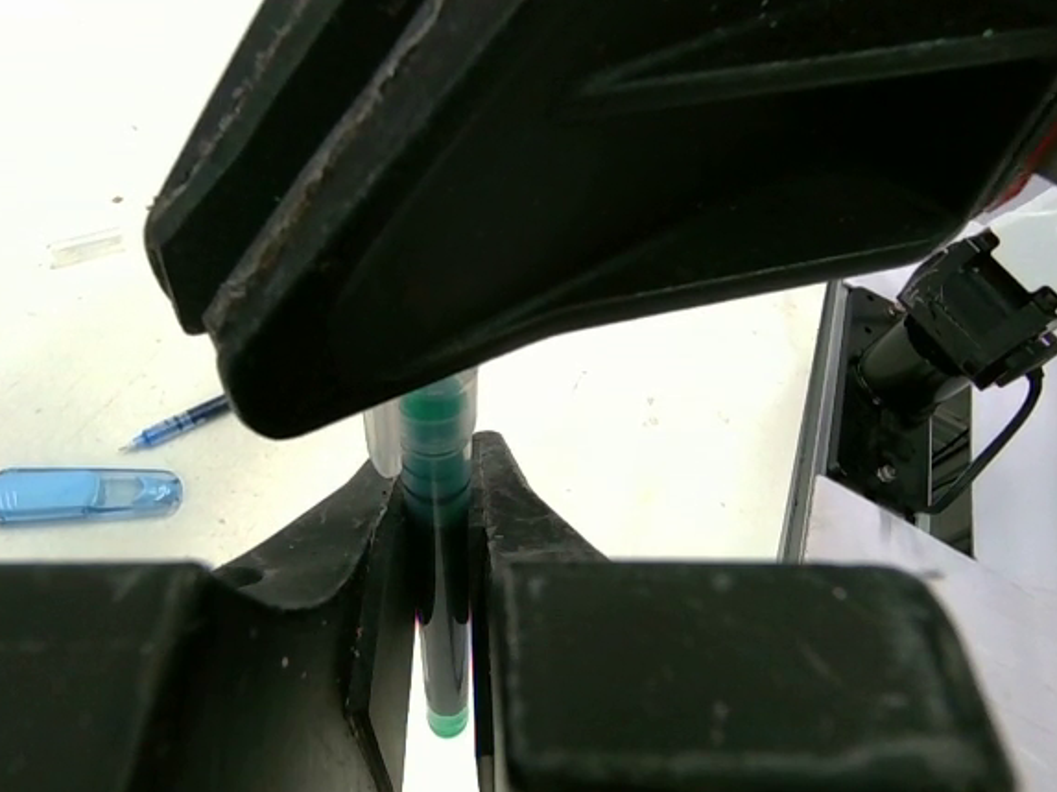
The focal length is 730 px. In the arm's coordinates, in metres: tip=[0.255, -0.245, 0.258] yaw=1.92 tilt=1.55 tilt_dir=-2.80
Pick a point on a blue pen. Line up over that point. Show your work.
Blue pen: pixel (179, 423)
Spot straight below the gripper: (343, 712)
Error right in the image ≈ -0.105 m
Error up in the image ≈ 0.137 m
Image right, in the arm's axes = (cos(yaw), sin(yaw)) = (cos(1.92), sin(1.92)) = (-0.342, 0.940)
Image up, in the arm's axes = (-sin(yaw), cos(yaw)) = (-0.940, -0.342)
Move = error right × image right + error up × image up = -0.105 × (-0.342, 0.940) + 0.137 × (-0.940, -0.342) = (-0.093, -0.146) m
New position = tip + move = (0.255, -0.245) + (-0.093, -0.146) = (0.162, -0.391) m
Length of the move = √((-0.093)² + (-0.146)²) = 0.173 m
Lined up before moving (within 0.02 m)? 0.173 ≥ 0.02, so no
